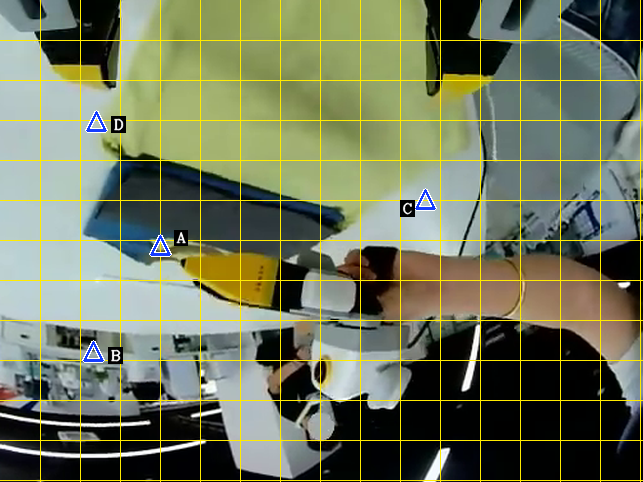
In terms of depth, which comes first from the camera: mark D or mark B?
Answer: mark D
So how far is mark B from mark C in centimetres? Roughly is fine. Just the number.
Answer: 244
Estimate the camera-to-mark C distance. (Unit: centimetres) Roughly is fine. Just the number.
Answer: 46
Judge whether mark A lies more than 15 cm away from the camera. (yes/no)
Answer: yes
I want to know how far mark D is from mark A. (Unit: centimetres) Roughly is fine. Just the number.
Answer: 21
